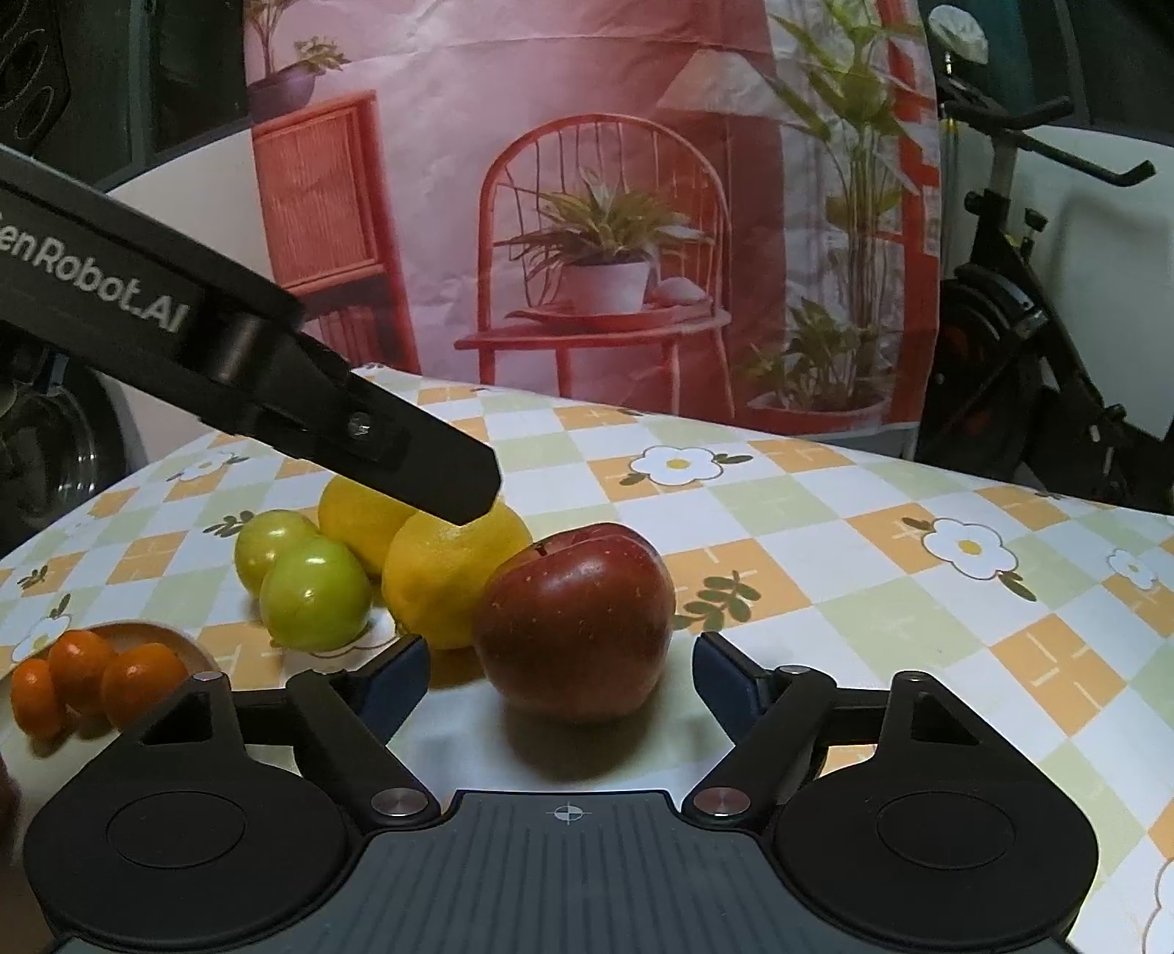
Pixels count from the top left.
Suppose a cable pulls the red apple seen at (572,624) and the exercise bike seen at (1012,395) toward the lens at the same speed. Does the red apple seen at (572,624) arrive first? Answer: yes
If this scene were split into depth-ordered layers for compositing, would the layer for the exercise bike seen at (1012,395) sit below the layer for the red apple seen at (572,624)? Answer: yes
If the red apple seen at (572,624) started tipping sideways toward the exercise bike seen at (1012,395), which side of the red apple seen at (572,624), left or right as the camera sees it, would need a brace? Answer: right
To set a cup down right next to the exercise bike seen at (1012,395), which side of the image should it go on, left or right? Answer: right
